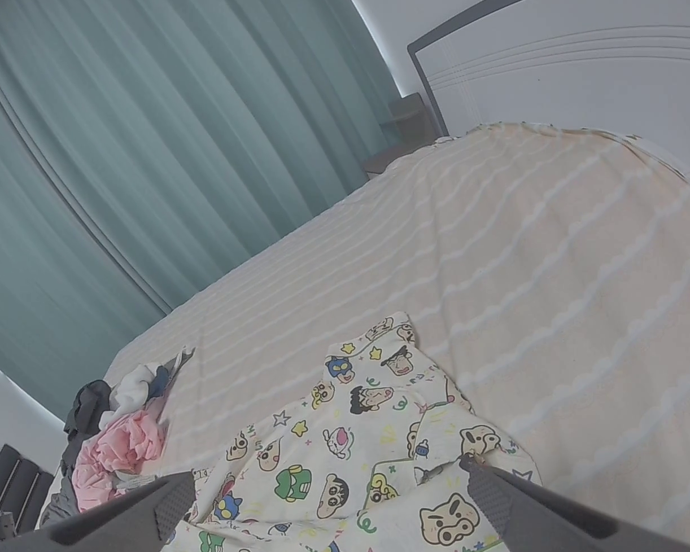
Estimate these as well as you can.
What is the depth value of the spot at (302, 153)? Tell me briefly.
Approximately 1.45 meters.

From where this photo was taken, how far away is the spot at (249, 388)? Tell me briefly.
The camera is 0.51 meters from the spot at (249, 388).

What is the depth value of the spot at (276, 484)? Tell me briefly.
Close to 0.30 meters.

